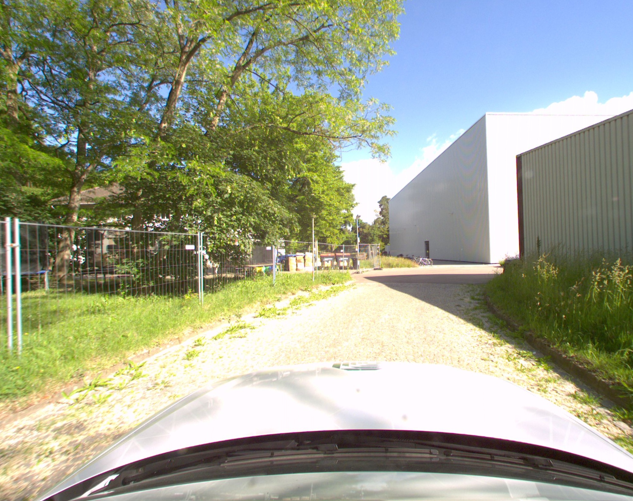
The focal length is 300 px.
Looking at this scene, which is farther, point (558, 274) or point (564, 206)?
point (564, 206)

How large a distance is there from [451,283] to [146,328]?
11.4 m

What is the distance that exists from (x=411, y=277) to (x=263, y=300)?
9442 millimetres

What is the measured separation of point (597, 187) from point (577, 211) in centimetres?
103

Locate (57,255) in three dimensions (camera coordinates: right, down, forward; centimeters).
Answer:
(-1351, 28, 1761)

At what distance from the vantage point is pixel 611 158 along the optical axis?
317 inches

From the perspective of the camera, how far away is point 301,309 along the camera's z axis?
8.10 meters

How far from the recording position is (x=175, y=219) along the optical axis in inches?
347

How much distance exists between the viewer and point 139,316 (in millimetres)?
6057

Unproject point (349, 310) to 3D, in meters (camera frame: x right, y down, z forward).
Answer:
(0.89, 1.51, 7.52)

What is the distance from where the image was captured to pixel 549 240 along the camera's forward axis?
1073cm

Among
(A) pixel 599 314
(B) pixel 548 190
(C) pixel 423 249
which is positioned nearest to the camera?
(A) pixel 599 314

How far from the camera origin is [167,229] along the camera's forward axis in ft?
32.8

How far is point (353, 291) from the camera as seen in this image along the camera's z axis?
11324 mm

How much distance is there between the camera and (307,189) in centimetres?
2420

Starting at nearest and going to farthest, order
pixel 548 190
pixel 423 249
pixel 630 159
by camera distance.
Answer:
pixel 630 159 → pixel 548 190 → pixel 423 249

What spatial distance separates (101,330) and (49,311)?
169 inches

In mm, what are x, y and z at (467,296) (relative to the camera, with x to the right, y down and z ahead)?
(5081, 1513, 9372)

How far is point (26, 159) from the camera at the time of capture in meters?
7.20

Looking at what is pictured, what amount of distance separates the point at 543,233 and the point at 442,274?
686 cm

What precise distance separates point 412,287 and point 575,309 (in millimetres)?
7229

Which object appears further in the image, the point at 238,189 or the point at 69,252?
the point at 69,252

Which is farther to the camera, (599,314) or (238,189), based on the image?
(238,189)
